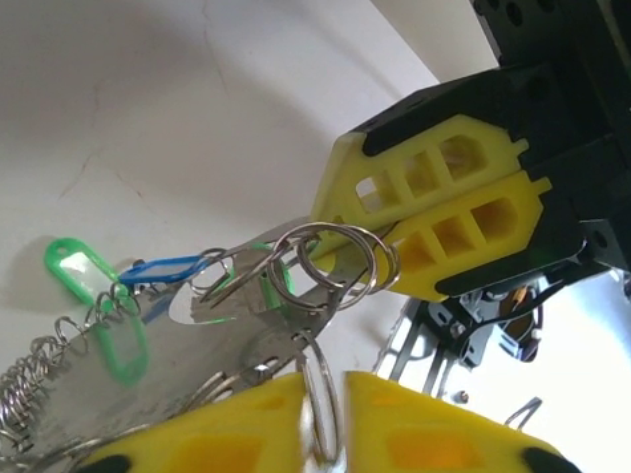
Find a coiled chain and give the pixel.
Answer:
(23, 384)

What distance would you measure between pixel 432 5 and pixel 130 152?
509 millimetres

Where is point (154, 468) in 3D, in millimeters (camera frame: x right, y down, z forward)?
(-20, 28, 65)

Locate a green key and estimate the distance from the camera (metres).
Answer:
[92, 286], 0.272 metres

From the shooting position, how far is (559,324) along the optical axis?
0.561 meters

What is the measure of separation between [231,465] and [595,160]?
10.3cm

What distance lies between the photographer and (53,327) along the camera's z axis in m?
0.252

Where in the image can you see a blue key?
(164, 273)

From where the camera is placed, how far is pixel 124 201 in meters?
0.304

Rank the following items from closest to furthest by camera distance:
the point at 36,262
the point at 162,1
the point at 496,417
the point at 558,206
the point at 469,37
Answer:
the point at 558,206 → the point at 36,262 → the point at 162,1 → the point at 496,417 → the point at 469,37

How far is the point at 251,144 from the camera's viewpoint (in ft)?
1.272

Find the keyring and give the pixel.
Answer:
[330,266]

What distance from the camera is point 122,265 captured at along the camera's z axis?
28.7 cm

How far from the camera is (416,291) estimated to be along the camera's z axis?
141 mm

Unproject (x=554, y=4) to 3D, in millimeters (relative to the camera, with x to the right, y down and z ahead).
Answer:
(55, -53, 116)

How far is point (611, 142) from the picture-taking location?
119mm

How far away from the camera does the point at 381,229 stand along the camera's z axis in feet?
0.451

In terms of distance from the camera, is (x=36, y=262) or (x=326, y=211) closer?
(x=326, y=211)

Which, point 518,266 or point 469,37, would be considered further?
point 469,37

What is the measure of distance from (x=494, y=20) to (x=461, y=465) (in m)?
0.120

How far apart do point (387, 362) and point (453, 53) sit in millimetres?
481
